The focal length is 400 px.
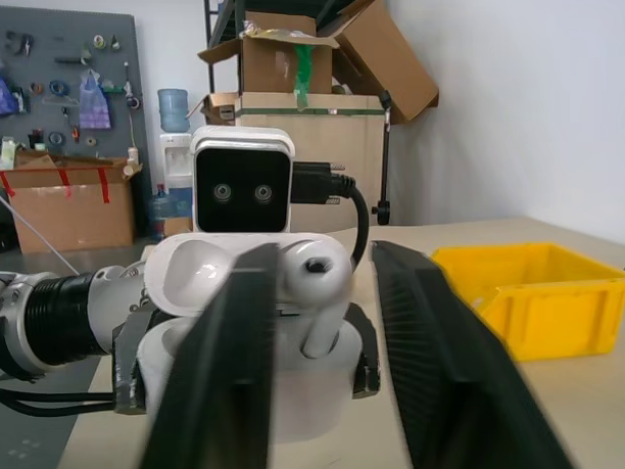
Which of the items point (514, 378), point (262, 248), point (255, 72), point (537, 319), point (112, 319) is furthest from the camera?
point (255, 72)

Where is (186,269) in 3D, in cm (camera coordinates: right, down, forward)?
(-3.3, 0.9, 10.3)

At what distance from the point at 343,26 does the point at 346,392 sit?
101.0 cm

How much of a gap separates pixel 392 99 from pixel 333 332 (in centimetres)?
101.6

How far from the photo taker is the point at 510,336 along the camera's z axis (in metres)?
0.35

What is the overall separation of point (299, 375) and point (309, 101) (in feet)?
3.11

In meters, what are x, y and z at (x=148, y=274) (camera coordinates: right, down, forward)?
(-0.041, 0.010, 0.099)

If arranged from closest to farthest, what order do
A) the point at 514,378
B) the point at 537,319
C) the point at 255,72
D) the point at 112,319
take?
1. the point at 514,378
2. the point at 112,319
3. the point at 537,319
4. the point at 255,72

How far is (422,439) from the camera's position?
0.07 meters

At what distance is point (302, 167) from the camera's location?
180 millimetres

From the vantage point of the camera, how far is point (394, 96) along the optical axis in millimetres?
1028

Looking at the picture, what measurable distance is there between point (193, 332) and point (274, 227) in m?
0.11

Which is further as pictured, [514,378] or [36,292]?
[36,292]

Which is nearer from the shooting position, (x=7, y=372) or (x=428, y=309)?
(x=428, y=309)

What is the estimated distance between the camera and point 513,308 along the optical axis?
341 millimetres

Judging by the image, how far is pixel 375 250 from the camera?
91 mm

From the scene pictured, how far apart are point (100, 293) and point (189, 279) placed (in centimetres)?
16.2

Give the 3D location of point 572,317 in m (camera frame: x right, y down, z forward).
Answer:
(0.232, 0.074, 0.361)

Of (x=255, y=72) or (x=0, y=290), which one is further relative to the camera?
(x=255, y=72)

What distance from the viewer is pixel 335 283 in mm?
93

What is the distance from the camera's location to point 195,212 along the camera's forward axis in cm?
17.0

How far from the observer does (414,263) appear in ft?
0.27
